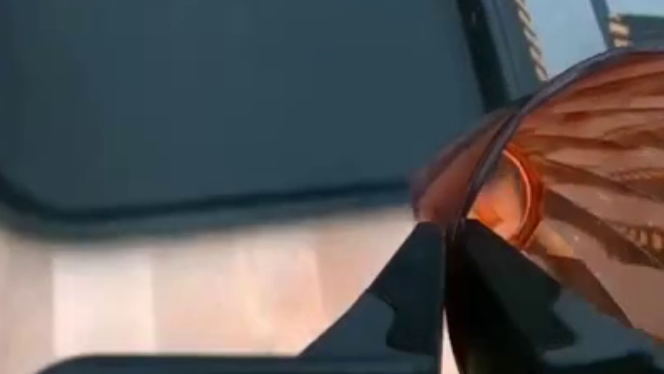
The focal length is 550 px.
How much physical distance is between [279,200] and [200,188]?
0.152 feet

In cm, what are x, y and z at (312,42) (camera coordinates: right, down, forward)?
(-1.3, -9.9, 37.0)

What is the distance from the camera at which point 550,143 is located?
15.0 cm

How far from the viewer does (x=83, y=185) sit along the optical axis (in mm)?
308

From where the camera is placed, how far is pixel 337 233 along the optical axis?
341 mm

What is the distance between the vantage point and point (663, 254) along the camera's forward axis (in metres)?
0.139

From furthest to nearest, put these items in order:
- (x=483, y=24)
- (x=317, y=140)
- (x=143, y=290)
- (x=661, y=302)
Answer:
(x=483, y=24) → (x=317, y=140) → (x=143, y=290) → (x=661, y=302)

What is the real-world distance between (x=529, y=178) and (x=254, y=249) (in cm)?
20.0

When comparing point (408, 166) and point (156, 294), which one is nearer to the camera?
point (156, 294)

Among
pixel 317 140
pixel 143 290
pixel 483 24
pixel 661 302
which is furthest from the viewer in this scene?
pixel 483 24

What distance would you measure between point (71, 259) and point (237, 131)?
11.3cm

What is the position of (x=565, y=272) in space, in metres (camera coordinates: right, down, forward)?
(0.067, 0.024, 0.150)

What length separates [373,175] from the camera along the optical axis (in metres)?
0.357

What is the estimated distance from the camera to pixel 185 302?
1.011ft

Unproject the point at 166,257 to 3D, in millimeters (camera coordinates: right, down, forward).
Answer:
(-89, 38, 311)

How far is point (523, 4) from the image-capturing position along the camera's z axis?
5.331 ft

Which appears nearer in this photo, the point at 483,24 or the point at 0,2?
the point at 0,2

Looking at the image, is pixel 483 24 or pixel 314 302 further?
pixel 483 24

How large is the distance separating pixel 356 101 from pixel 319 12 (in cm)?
7.0

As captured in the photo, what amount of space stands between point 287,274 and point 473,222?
23.6 cm

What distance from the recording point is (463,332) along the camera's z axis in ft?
0.287

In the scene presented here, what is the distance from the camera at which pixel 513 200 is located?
16.0cm

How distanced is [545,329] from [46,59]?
0.330m
